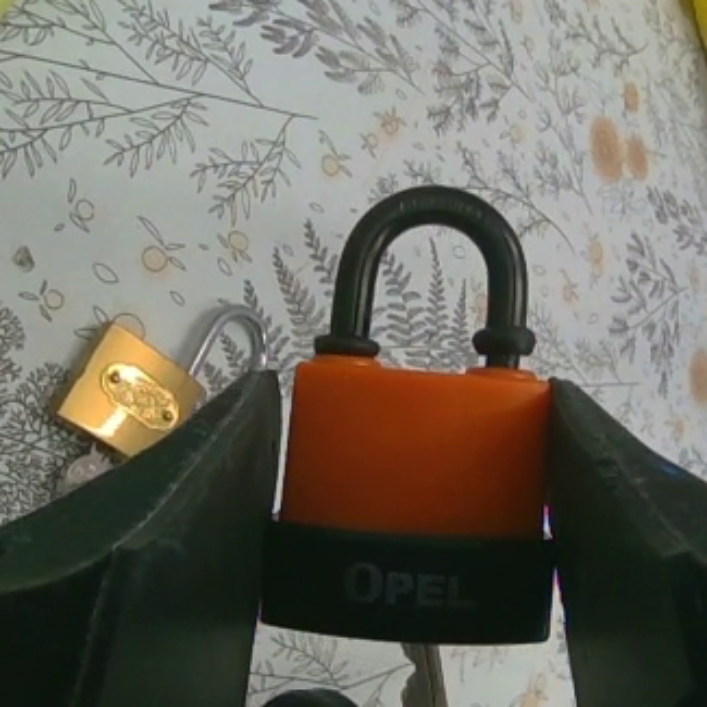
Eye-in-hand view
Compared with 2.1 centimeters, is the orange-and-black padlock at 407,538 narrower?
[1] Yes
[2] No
[2] No
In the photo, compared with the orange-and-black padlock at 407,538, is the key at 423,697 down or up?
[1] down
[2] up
[1] down
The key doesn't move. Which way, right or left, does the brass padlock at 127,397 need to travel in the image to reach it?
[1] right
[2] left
[1] right
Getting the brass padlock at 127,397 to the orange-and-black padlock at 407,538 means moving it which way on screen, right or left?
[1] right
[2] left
[1] right
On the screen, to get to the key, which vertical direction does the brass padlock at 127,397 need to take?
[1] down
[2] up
[1] down
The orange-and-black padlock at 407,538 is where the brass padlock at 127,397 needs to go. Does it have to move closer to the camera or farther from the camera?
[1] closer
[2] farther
[1] closer
